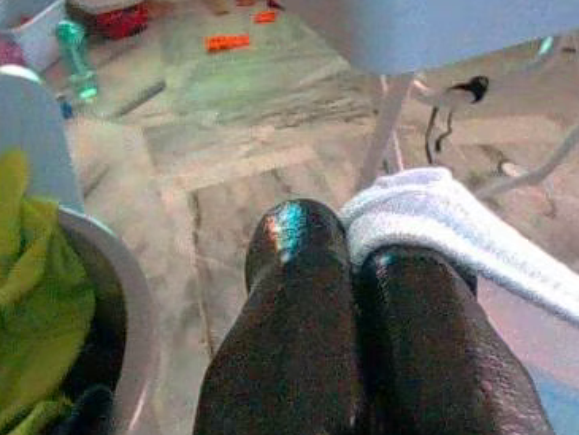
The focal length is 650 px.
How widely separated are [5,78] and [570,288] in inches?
18.67

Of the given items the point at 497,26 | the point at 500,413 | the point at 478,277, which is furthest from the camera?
the point at 497,26

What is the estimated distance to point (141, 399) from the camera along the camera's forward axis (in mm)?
283

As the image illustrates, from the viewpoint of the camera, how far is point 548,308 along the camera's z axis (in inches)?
3.57

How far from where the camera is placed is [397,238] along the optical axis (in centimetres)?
8.3

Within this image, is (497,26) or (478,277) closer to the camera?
(478,277)

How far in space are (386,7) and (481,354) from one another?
224 millimetres

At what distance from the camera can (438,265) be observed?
0.08 metres

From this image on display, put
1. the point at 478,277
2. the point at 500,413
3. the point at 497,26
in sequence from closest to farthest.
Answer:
the point at 500,413
the point at 478,277
the point at 497,26

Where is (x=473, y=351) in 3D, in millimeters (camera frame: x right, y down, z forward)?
(19, 13, 65)

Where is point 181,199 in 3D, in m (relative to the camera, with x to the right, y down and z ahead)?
(-0.232, -0.040, 1.405)

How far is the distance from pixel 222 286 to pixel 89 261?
0.78 meters

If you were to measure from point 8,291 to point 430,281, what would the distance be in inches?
13.26

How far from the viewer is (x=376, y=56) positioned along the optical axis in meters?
0.28

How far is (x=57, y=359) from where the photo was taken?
371 millimetres

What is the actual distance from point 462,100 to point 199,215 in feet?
2.22

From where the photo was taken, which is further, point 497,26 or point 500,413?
point 497,26

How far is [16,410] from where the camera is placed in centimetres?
32.2

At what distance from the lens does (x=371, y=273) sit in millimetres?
81

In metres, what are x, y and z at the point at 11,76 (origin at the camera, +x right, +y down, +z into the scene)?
(-0.207, -0.105, 0.483)

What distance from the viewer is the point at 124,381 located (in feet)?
0.97

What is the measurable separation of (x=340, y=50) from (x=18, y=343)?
247mm
